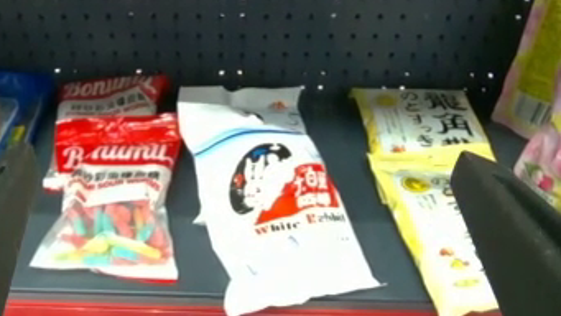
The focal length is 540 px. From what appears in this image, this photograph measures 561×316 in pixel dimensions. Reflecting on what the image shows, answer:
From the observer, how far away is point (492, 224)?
0.120 meters

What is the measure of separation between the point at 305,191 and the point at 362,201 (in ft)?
0.280

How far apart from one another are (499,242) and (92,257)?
36.1 centimetres

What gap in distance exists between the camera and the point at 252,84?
0.605 meters

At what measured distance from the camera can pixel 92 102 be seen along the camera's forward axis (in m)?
0.544

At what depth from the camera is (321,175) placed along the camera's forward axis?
46.3 cm

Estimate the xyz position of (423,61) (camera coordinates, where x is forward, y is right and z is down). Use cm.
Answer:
(60.3, 14.9, -10.1)

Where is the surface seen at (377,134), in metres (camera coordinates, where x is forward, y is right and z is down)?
(0.558, 0.095, -0.023)

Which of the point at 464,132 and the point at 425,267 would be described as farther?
the point at 464,132

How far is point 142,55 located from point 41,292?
0.911 ft

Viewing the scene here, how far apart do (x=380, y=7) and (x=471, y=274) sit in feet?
0.887

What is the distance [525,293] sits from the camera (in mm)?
107

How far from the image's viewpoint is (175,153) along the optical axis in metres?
0.491

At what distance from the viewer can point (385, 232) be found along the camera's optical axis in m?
0.486

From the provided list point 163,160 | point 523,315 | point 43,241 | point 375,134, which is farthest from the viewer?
point 375,134

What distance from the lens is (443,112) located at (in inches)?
23.13

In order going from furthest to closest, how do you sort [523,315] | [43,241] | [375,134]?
[375,134], [43,241], [523,315]

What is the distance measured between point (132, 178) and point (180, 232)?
6.3 centimetres

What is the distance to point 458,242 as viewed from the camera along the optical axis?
0.467 m

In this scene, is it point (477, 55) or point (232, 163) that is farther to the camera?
point (477, 55)

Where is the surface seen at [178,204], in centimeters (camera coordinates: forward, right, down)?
(48.0, -9.3, 4.3)

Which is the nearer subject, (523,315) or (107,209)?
(523,315)

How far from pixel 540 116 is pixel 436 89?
4.16 inches
